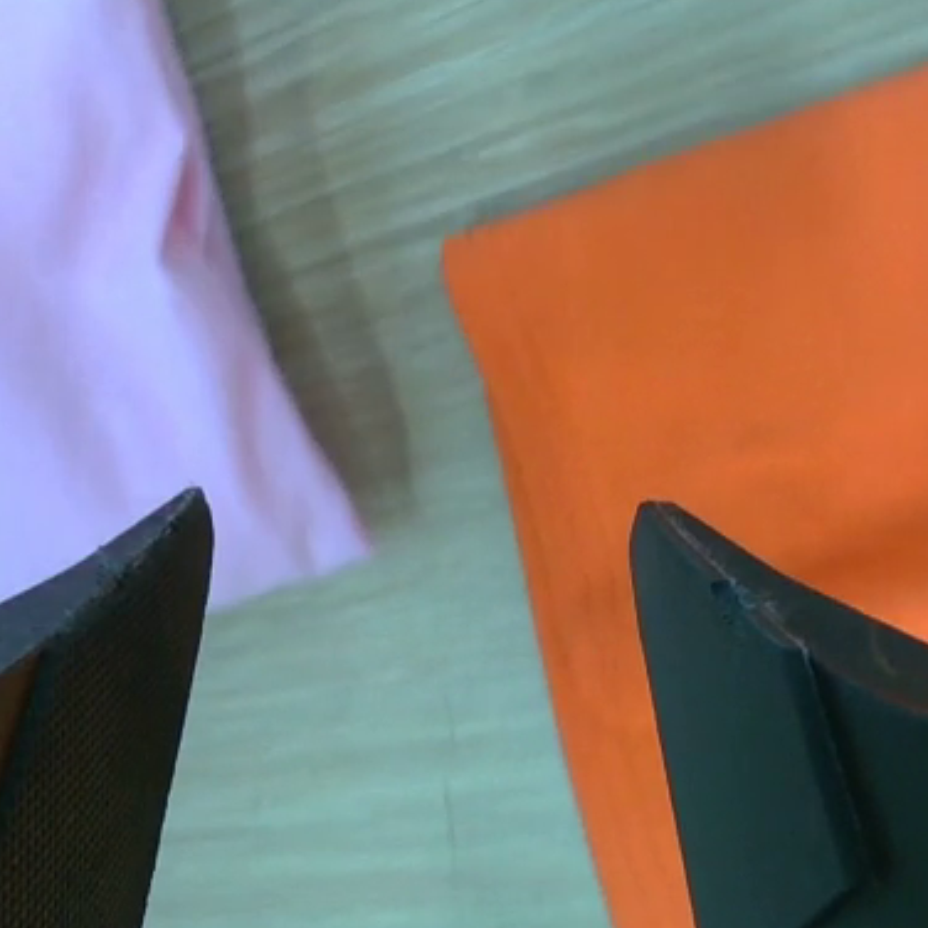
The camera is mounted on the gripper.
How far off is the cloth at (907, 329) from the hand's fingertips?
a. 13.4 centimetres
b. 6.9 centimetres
a

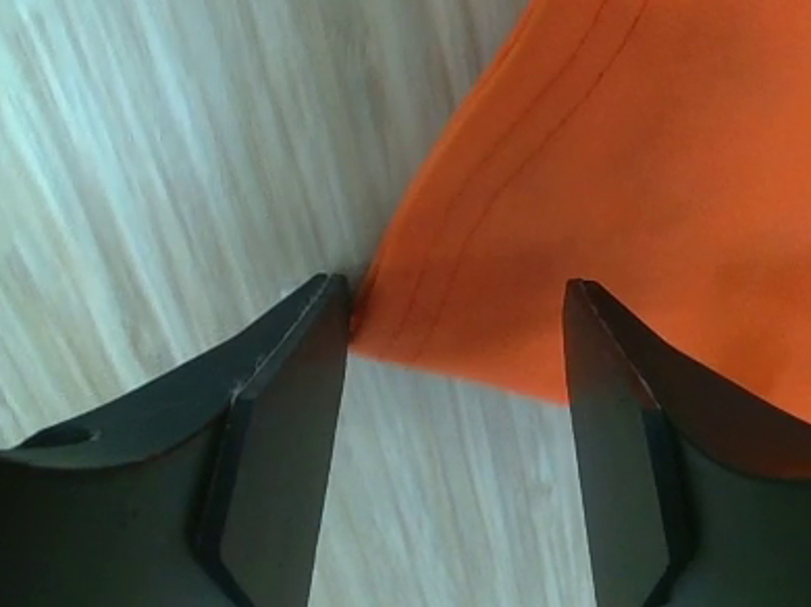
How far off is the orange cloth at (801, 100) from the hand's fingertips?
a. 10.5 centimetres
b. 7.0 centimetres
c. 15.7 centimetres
b

